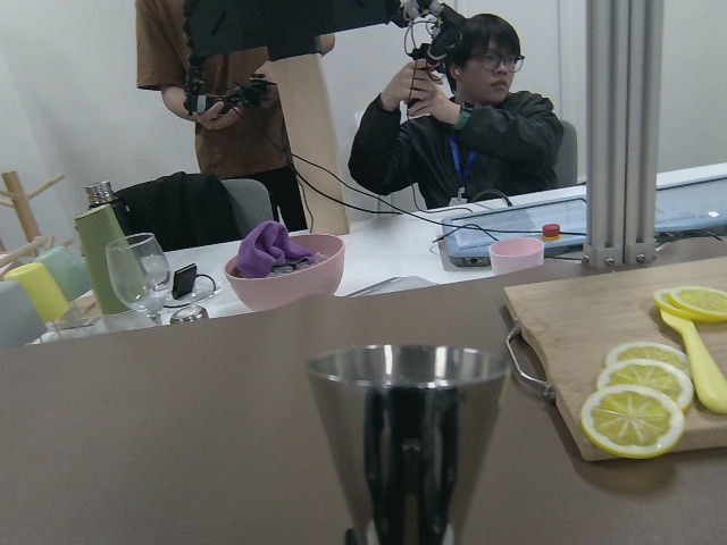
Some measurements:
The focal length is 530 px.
the point at [502, 141] camera distance = 1.36 m
additional distance the point at [489, 203] beyond the point at [595, 513] = 0.99 m
the point at [600, 501] distance from viewpoint = 0.30 m
the point at [379, 117] distance from lens = 1.25 m
